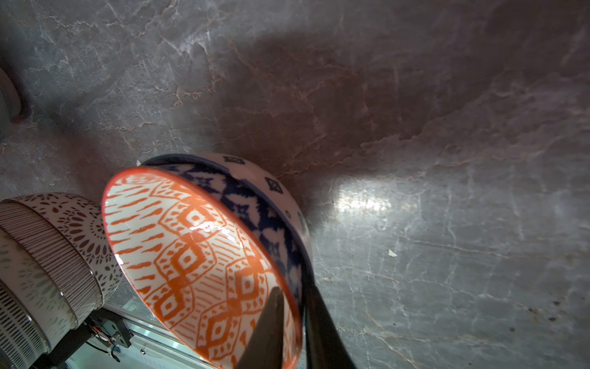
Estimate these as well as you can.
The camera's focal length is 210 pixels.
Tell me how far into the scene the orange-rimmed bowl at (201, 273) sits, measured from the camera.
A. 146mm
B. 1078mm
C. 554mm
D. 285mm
A.
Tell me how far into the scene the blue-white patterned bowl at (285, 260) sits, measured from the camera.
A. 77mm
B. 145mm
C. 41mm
A.
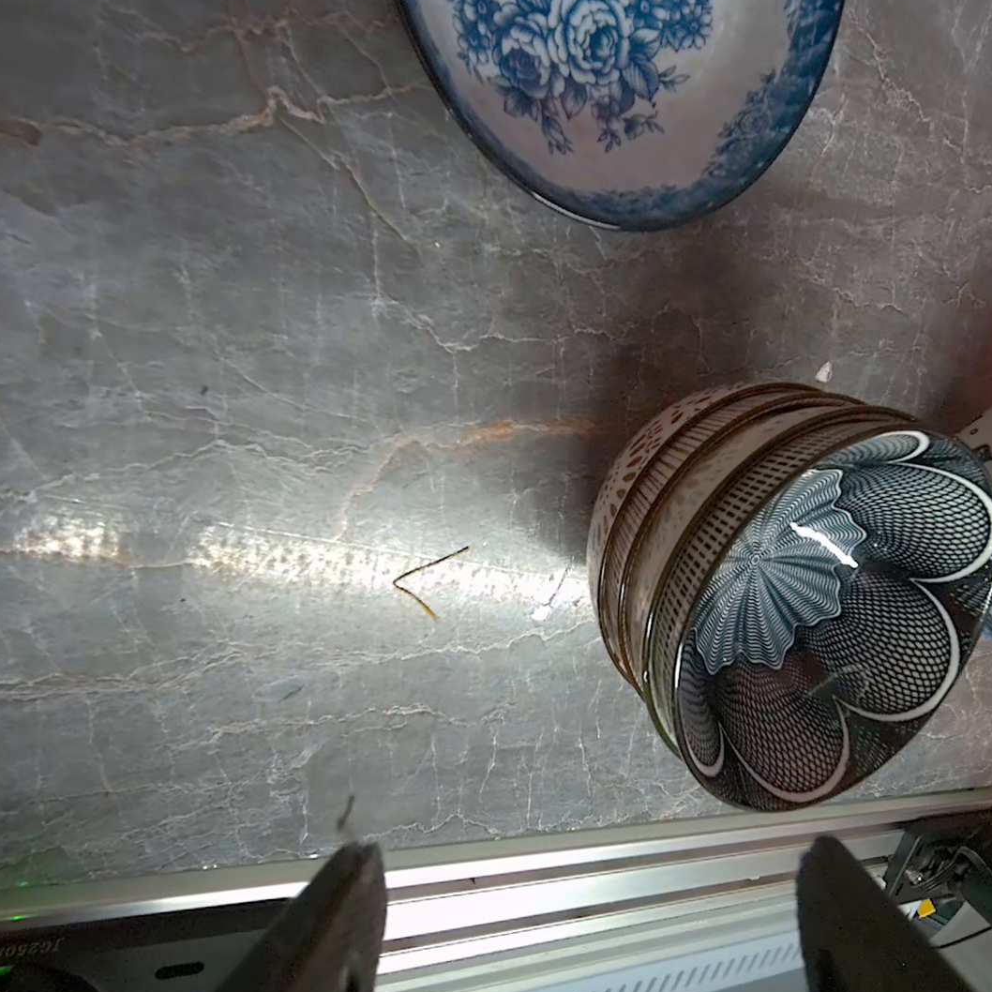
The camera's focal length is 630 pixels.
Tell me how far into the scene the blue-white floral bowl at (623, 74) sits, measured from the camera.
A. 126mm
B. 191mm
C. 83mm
B.
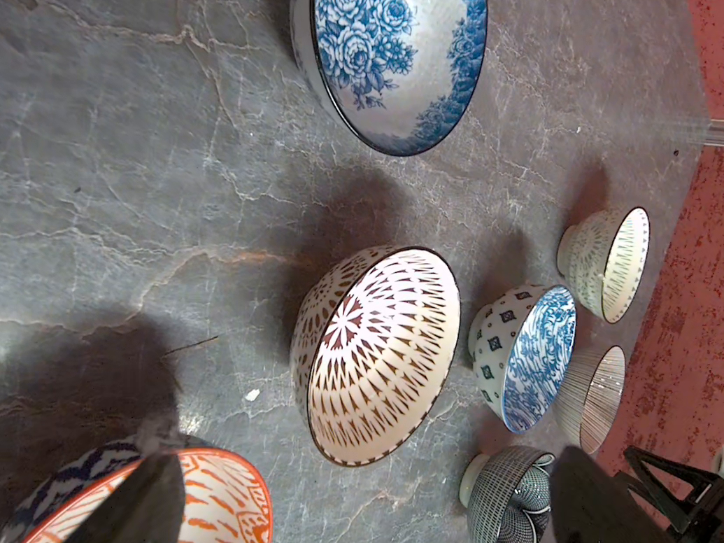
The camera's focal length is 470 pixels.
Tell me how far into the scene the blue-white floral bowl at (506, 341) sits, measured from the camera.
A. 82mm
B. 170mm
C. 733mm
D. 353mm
D.
